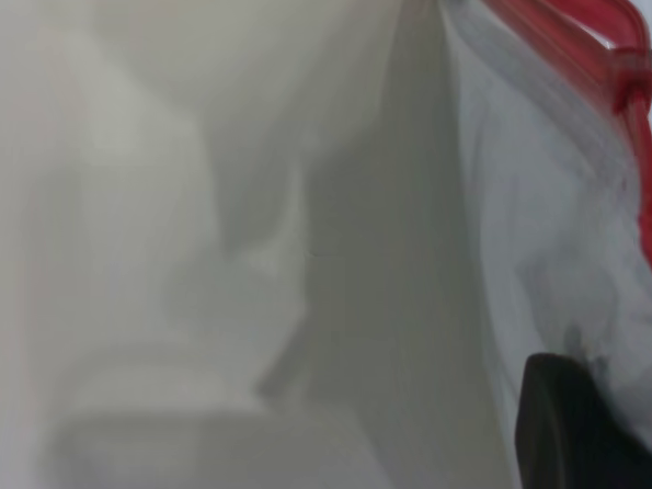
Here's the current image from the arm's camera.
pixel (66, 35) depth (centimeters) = 25.1
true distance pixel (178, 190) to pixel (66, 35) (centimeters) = 7.2
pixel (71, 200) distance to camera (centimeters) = 23.4
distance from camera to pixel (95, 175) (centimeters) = 23.9
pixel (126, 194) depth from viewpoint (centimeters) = 23.9
